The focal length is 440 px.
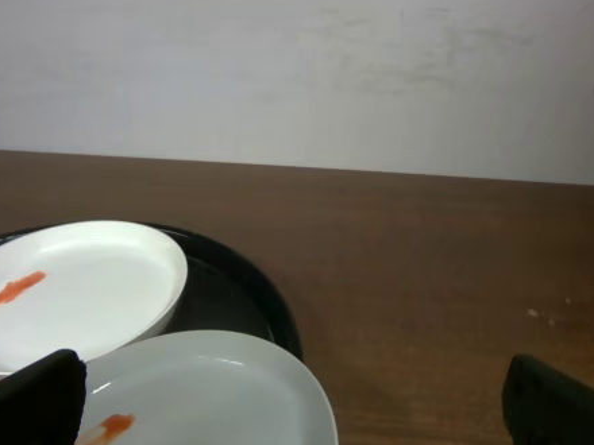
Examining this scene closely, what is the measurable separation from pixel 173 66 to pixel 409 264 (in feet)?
1.292

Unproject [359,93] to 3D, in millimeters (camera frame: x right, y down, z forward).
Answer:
(83, -171, 578)

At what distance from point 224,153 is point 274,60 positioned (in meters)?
0.148

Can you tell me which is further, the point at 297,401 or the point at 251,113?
the point at 251,113

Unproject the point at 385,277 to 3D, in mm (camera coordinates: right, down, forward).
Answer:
(83, 51, 414)

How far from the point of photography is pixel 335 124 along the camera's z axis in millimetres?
599

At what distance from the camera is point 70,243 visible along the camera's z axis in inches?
16.22

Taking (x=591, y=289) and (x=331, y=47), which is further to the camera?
(x=331, y=47)

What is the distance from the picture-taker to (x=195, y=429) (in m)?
0.256

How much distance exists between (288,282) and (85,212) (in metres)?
0.262

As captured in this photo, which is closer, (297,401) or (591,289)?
(297,401)

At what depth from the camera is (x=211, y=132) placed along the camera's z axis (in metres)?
0.611

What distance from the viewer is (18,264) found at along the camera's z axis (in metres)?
0.387

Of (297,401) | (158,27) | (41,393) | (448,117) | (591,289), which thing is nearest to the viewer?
(41,393)

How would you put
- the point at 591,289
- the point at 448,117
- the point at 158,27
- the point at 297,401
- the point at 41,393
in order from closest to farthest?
1. the point at 41,393
2. the point at 297,401
3. the point at 591,289
4. the point at 158,27
5. the point at 448,117

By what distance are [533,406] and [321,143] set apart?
548 mm

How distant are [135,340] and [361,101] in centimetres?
41.6

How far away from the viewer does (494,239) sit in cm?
47.9

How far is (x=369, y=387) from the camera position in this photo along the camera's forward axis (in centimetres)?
30.4

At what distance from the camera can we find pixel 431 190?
1.902 feet

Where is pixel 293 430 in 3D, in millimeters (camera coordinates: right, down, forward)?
(-2, 116, 245)

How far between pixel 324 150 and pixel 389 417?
0.404m

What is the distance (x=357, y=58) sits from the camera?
0.557 m
